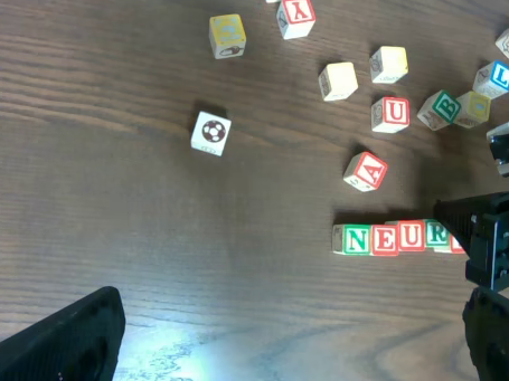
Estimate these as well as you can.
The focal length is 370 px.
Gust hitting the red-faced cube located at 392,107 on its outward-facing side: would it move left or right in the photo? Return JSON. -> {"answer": "left"}
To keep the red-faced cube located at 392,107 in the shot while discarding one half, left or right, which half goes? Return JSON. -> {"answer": "left"}
